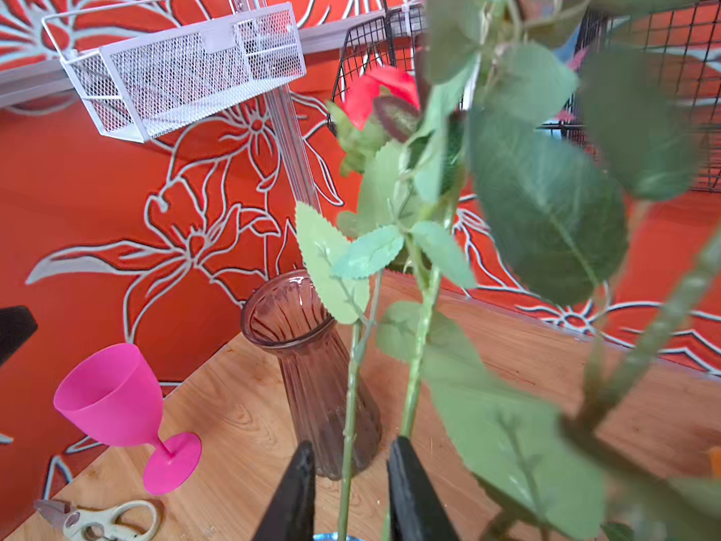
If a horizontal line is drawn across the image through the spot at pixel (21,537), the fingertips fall above it.
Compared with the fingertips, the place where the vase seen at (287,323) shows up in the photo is higher.
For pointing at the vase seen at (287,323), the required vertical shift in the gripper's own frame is down.
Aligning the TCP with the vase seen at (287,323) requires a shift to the left.
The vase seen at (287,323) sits 35.4 cm from the camera.
